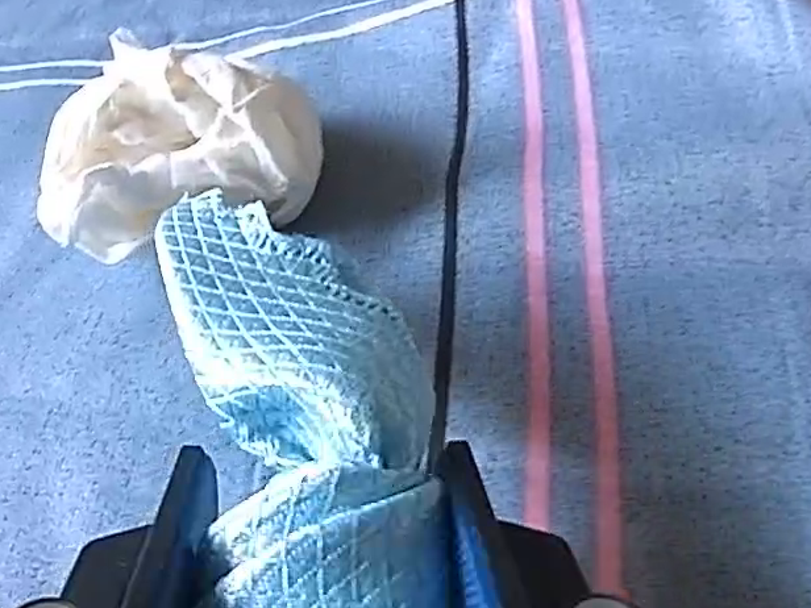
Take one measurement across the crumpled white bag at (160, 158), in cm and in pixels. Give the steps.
Physical span ~ 6.8 cm
Endpoints: (49, 130), (311, 197)
Span in the image = sqrt((311 - 49)**2 + (197 - 130)**2) = 270 px
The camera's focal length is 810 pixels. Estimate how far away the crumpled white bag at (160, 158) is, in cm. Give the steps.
Distance from the camera = focal length * physical span / span in the image = 810 * 6.8 / 270 = 20.4 cm
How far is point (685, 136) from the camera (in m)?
0.193
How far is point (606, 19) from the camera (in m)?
0.220
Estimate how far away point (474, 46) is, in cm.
23.8
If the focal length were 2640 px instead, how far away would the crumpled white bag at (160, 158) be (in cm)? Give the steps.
Distance from the camera = focal length * physical span / span in the image = 2640 * 6.8 / 270 = 66.5 cm
